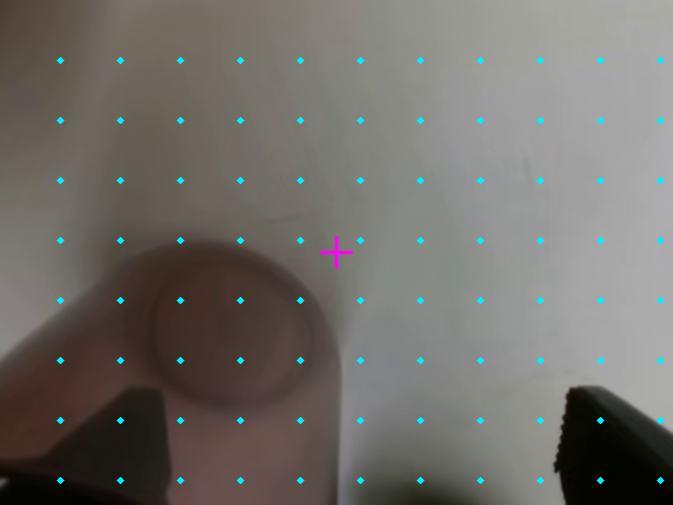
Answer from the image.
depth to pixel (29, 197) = 153 millimetres
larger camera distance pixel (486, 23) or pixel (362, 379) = pixel (362, 379)
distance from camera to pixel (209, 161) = 146 millimetres
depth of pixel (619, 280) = 151 millimetres
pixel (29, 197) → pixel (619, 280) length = 173 millimetres
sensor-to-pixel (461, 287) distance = 156 millimetres
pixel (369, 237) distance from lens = 152 millimetres
